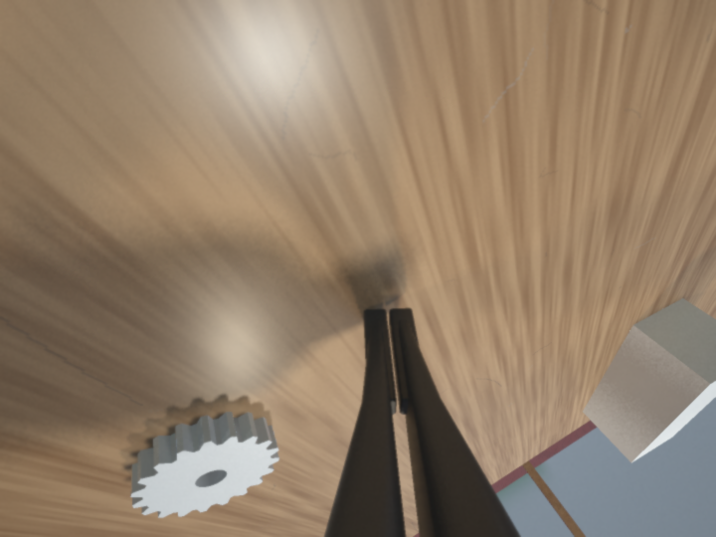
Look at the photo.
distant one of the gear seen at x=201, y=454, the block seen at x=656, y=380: The block
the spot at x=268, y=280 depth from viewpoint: 10.4 cm
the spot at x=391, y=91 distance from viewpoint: 8.5 cm
